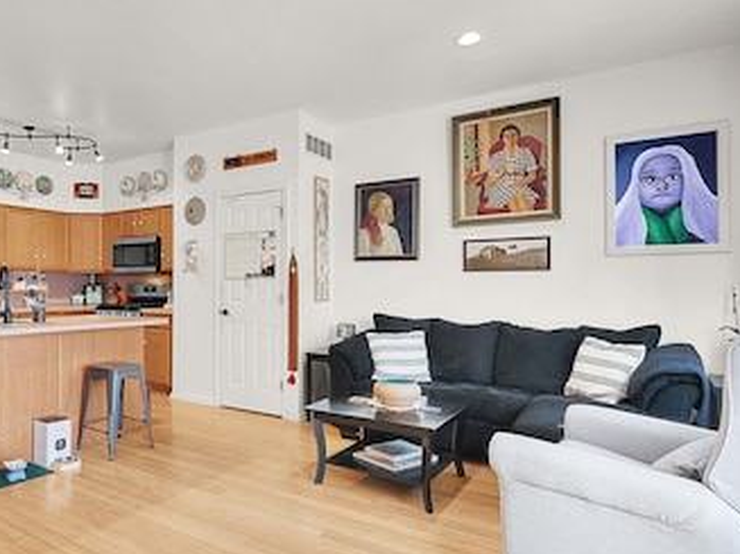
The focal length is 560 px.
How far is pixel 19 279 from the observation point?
5.79 meters

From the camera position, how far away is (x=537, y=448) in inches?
80.8

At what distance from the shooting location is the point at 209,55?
3595mm

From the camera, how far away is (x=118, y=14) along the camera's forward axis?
2949 mm

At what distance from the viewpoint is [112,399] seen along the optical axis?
11.5 ft

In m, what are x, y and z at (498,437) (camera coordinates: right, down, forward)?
(0.42, 0.57, 2.09)

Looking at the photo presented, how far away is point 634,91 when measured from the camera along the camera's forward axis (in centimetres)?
434

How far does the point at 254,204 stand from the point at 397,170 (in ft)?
4.27

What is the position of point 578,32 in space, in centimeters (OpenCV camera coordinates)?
(117, -145, 372)

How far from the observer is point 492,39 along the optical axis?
12.2 ft

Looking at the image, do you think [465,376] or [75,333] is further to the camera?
[465,376]

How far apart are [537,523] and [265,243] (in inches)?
139

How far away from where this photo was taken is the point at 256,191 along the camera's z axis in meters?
5.05

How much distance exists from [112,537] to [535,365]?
9.83 feet

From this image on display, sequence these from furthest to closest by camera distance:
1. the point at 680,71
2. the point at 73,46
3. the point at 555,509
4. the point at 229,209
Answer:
the point at 229,209, the point at 680,71, the point at 73,46, the point at 555,509

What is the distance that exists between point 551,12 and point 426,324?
2.33 m

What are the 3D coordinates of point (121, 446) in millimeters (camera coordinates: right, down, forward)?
(-1791, 1216, 3728)

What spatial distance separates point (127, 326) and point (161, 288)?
7.20 feet

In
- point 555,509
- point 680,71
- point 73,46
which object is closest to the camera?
point 555,509

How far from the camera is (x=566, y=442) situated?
2.40 meters

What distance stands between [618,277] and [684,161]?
840 mm

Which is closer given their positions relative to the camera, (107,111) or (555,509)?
(555,509)

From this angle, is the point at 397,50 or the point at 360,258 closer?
the point at 397,50
